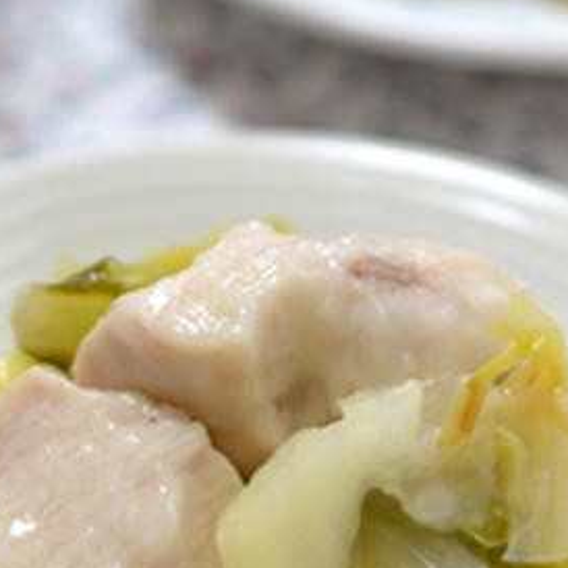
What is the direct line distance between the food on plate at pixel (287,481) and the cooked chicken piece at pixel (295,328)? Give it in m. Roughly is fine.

0.02 meters

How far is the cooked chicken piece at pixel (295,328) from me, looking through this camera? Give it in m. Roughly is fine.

0.45 meters

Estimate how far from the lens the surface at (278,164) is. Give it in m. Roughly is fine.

0.54 meters

